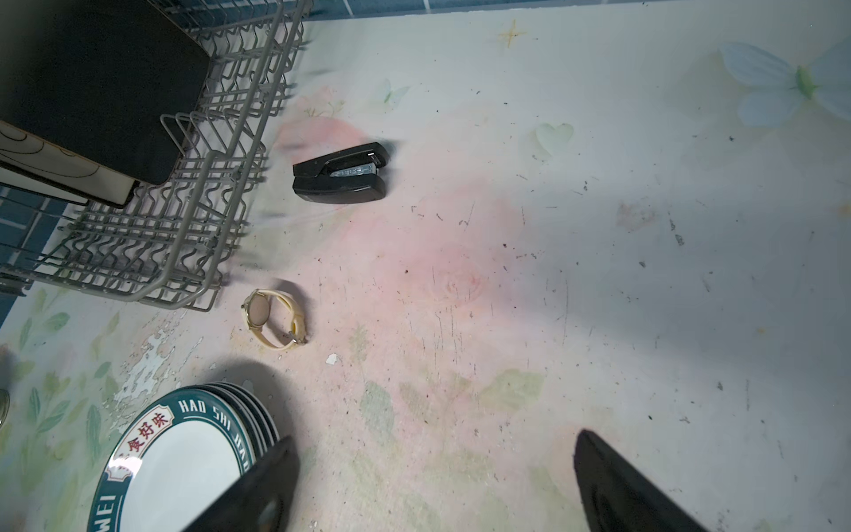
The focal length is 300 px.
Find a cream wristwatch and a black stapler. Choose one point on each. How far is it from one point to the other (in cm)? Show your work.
Cream wristwatch: pixel (255, 307), depth ≈ 30.5 cm
Black stapler: pixel (338, 178), depth ≈ 31.1 cm
Offset in the image plane ≈ 15.0 cm
Depth offset = 31.1 - 30.5 = 0.6 cm
Total distance = √(offset in the image plane² + depth offset²) = √(15.0² + 0.6²) = 15.0 cm
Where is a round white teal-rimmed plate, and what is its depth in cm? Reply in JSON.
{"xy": [181, 455], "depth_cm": 29.2}
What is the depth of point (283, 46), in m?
0.42
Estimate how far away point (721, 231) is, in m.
0.23
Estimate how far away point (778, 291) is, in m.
0.21
